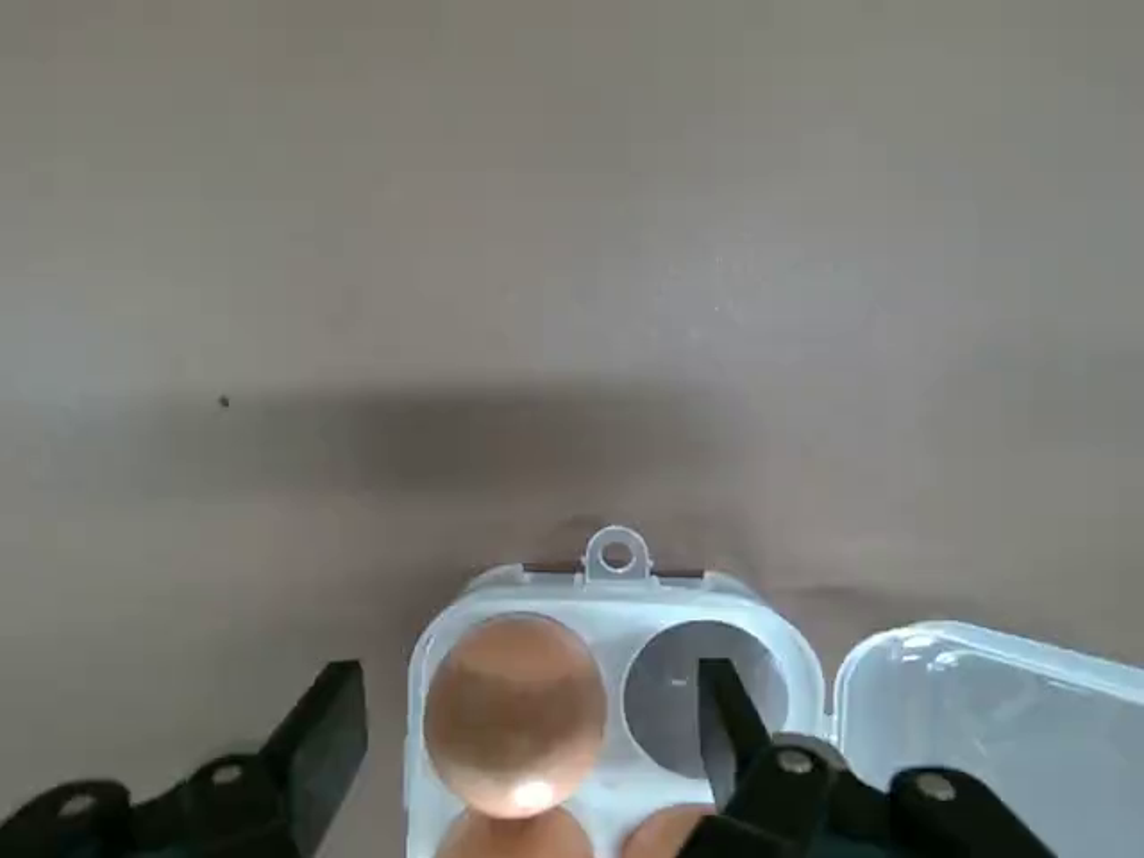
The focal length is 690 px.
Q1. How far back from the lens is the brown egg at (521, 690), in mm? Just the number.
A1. 156

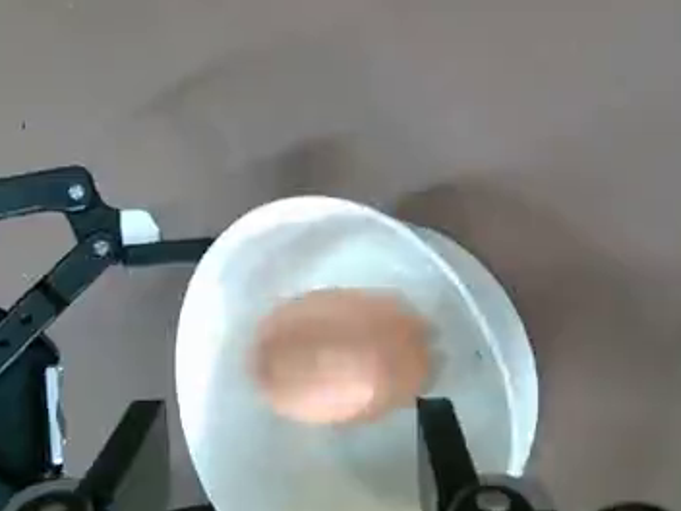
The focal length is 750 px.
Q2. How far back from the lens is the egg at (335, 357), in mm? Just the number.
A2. 215

